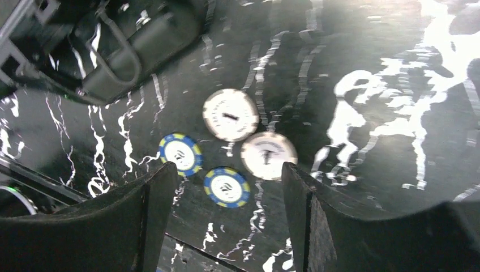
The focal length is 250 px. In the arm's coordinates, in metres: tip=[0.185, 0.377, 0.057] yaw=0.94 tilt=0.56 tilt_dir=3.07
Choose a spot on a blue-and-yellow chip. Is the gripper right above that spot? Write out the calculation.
Blue-and-yellow chip: at (180, 152)
Where the gripper would land: (246, 141)
Gap right in the image: about -0.057 m
Gap up in the image: about -0.017 m
Image right, in the arm's axes = (cos(yaw), sin(yaw)) = (cos(0.94), sin(0.94)) = (0.590, 0.808)
Image up, in the arm's axes = (-sin(yaw), cos(yaw)) = (-0.808, 0.590)
Move = gap right * image right + gap up * image up = -0.057 * (0.590, 0.808) + (-0.017) * (-0.808, 0.590) = (-0.020, -0.056) m
Goal = tip + move = (0.185, 0.377) + (-0.020, -0.056) = (0.165, 0.321) m
Distance to move = sqrt((-0.020)^2 + (-0.056)^2) = 0.059 m
Lined up (within 0.02 m)? 0.059 >= 0.02, so no
